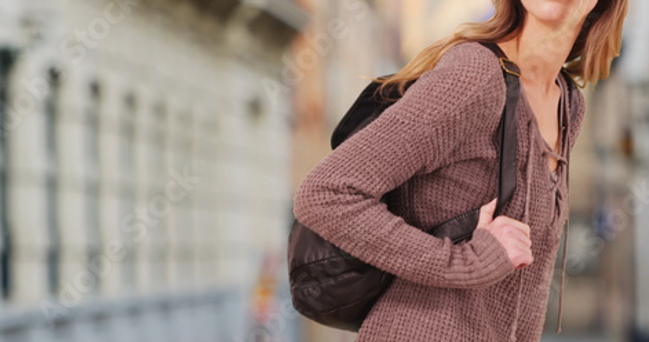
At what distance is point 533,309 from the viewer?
228 cm

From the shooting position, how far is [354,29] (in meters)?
42.6

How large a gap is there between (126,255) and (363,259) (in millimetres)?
19318

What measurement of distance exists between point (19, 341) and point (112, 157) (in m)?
4.10

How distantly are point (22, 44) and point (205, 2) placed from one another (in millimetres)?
8414

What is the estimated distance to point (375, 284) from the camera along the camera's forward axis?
2.18 meters

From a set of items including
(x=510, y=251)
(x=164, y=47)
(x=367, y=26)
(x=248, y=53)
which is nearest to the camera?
(x=510, y=251)

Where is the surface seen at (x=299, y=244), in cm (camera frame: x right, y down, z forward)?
(-4, 11, 222)

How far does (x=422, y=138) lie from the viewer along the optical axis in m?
2.10

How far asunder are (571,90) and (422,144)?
1.38 feet

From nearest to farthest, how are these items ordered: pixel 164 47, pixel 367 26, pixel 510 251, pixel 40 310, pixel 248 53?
1. pixel 510 251
2. pixel 40 310
3. pixel 164 47
4. pixel 248 53
5. pixel 367 26

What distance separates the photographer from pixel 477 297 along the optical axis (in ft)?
7.23

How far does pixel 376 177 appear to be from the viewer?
6.86 feet

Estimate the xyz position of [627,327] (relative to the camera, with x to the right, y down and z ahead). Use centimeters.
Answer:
(708, 365, 3549)

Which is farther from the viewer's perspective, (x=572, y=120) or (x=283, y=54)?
(x=283, y=54)

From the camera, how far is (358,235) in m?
2.10

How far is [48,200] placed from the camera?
712 inches

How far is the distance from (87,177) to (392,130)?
17662 millimetres

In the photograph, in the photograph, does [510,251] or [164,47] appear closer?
[510,251]

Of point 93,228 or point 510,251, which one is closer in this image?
point 510,251

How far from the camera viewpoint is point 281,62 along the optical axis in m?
31.4

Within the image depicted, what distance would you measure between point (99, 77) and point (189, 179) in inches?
197

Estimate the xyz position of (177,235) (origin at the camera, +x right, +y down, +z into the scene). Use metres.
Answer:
(-2.26, 0.98, 23.74)
